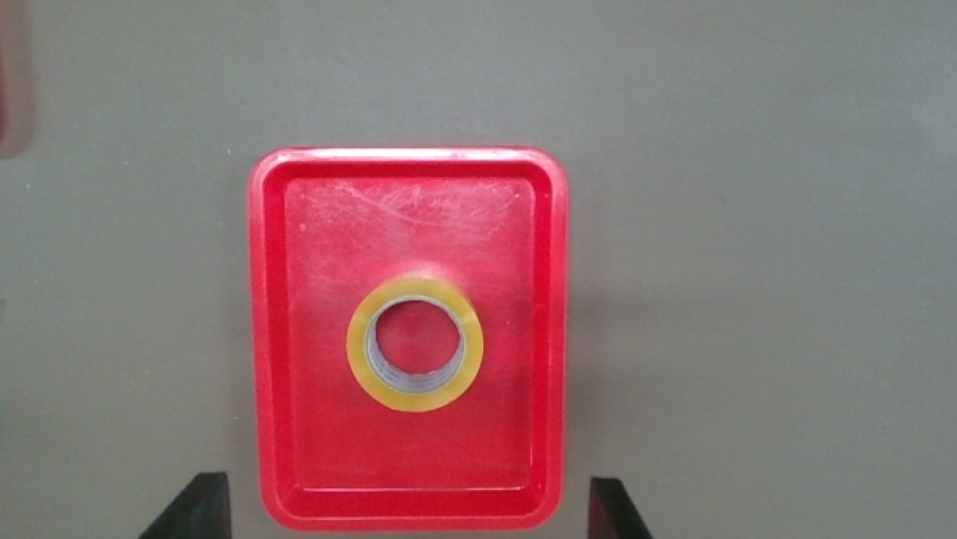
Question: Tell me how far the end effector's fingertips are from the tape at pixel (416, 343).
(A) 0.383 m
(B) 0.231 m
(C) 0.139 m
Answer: (A)

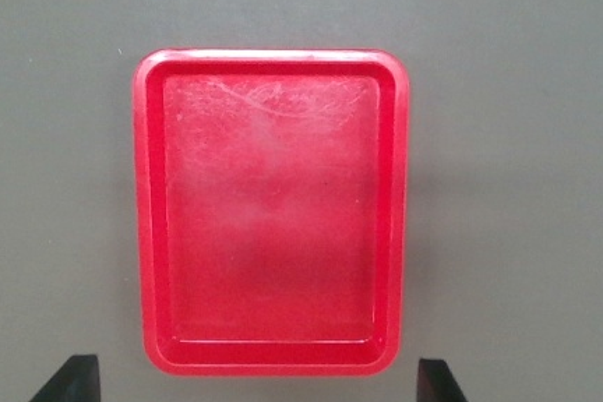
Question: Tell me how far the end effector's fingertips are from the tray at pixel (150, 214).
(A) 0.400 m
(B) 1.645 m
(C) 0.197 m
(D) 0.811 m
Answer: (A)

